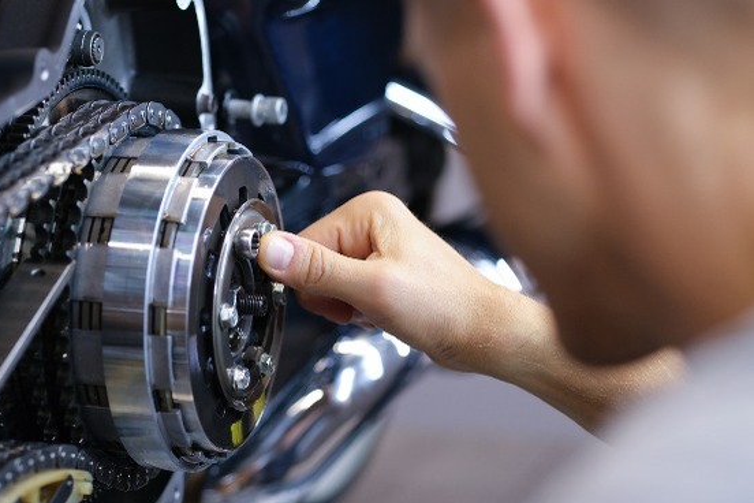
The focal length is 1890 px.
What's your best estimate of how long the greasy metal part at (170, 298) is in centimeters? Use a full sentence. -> The estimated length of the greasy metal part at (170, 298) is 15.5 cm.
